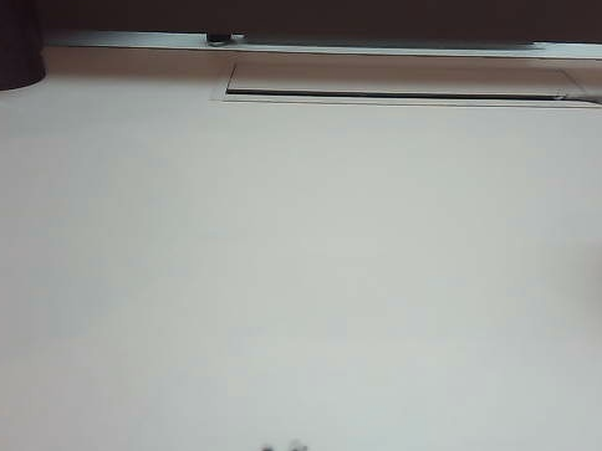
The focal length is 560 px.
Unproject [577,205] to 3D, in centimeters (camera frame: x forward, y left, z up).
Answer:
(40.0, -20.1, 1.5)

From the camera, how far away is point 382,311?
30.9 cm

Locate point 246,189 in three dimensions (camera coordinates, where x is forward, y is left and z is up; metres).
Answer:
(0.422, 0.040, 0.027)

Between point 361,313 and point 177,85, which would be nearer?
point 361,313

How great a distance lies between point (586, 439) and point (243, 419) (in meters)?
0.152

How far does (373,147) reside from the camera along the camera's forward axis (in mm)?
482

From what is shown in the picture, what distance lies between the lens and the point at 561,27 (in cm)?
63.3

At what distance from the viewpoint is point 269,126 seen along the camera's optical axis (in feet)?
1.695

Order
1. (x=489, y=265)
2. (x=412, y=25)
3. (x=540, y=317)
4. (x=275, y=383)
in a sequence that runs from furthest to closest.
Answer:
1. (x=412, y=25)
2. (x=489, y=265)
3. (x=540, y=317)
4. (x=275, y=383)

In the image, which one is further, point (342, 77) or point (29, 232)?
point (342, 77)

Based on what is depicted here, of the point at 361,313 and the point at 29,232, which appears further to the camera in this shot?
the point at 29,232

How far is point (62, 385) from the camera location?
0.886 ft

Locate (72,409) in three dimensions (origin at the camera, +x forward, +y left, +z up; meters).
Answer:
(0.258, 0.102, -0.083)

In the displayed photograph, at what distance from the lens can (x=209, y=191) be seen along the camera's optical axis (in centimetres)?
42.0

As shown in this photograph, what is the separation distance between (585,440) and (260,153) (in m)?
0.321

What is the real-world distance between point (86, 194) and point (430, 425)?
11.54 inches

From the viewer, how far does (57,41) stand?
0.701 meters

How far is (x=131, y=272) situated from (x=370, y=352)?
151 mm

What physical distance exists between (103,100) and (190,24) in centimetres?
16.6

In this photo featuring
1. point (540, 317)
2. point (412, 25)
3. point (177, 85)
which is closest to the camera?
point (540, 317)

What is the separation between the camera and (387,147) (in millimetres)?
482

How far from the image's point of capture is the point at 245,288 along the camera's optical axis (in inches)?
12.88

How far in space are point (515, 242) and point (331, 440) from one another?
19.5cm
